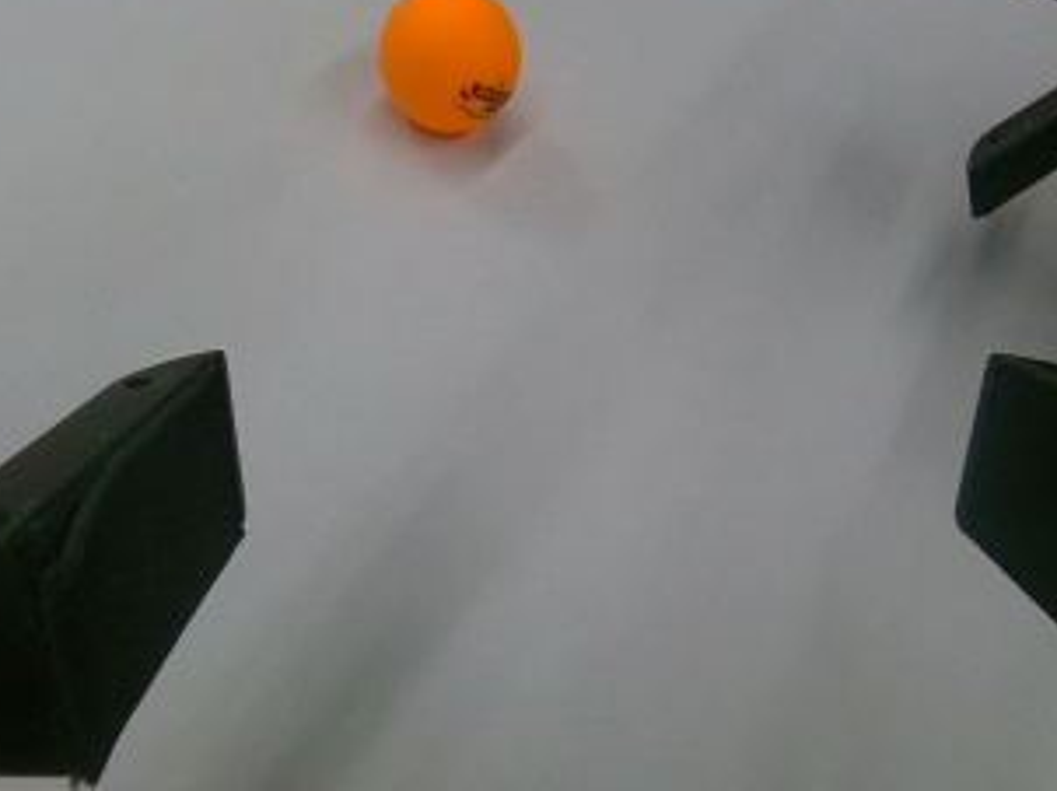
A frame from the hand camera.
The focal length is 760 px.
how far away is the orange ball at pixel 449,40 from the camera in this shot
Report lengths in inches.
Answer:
7.8
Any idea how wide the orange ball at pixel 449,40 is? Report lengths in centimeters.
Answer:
3.8
